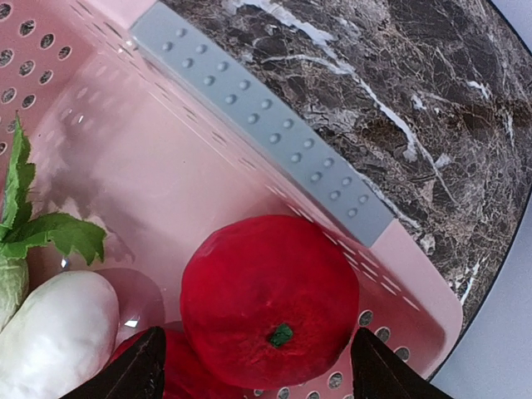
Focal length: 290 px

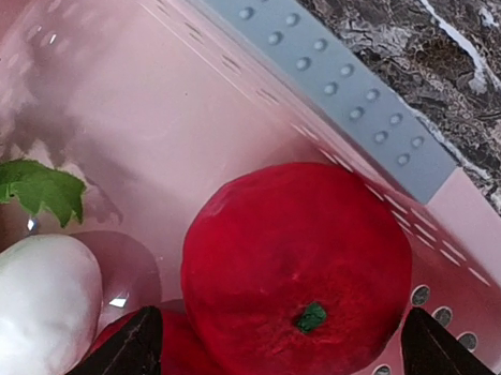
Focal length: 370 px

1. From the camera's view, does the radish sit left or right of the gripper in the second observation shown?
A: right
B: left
B: left
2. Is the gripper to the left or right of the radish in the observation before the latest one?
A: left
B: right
B: right
